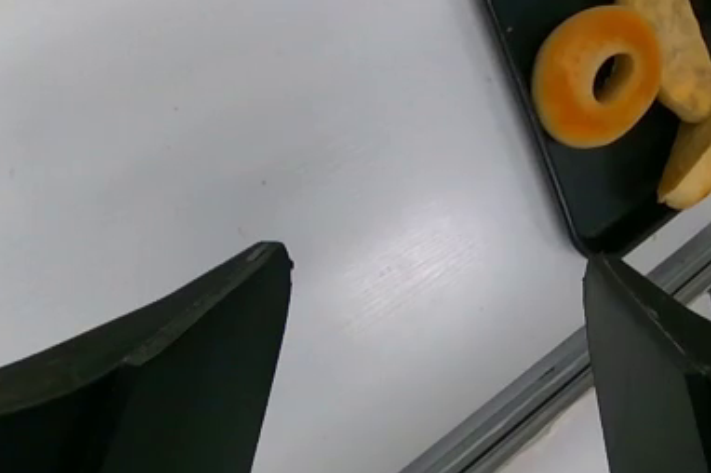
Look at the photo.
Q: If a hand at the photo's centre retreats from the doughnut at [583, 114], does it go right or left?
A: left
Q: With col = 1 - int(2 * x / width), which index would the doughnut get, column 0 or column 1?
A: column 0
